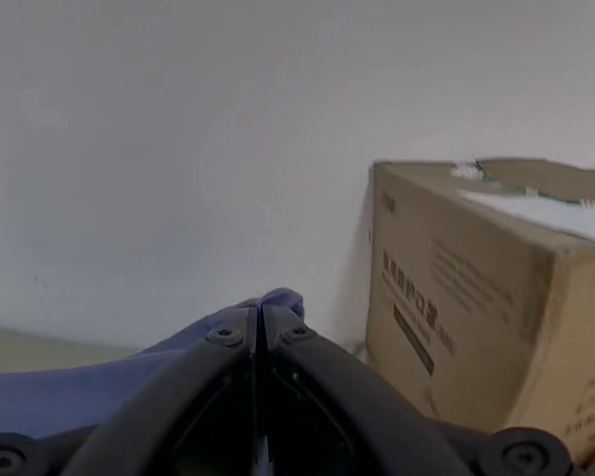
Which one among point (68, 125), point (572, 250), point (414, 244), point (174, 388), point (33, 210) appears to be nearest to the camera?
point (174, 388)

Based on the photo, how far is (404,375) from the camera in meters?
0.676

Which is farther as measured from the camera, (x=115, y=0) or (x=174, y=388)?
(x=115, y=0)

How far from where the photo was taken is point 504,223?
371 mm

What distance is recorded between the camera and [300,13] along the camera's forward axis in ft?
2.412

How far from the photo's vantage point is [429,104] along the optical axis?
2.750 feet

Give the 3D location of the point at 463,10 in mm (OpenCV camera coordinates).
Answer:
(450, -559, 762)

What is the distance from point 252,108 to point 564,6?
39.78 inches

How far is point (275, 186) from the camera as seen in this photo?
866 mm

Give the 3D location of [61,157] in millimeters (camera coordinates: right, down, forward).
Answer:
(-597, -177, 787)

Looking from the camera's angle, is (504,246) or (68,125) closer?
(504,246)

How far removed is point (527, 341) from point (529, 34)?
0.913 m

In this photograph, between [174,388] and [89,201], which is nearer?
[174,388]

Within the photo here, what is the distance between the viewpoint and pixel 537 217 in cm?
38.3

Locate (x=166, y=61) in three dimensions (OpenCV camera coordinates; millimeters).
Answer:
(-303, -398, 741)

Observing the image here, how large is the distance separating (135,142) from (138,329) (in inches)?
20.29

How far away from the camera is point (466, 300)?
1.496ft

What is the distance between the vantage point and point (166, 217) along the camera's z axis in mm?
863

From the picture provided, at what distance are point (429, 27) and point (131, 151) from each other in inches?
31.57

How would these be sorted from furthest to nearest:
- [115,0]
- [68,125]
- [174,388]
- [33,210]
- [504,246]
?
[33,210] > [68,125] > [115,0] > [504,246] > [174,388]

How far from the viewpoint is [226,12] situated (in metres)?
0.717

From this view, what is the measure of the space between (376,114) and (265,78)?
11.03 inches

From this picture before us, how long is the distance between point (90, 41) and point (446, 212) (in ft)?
2.809
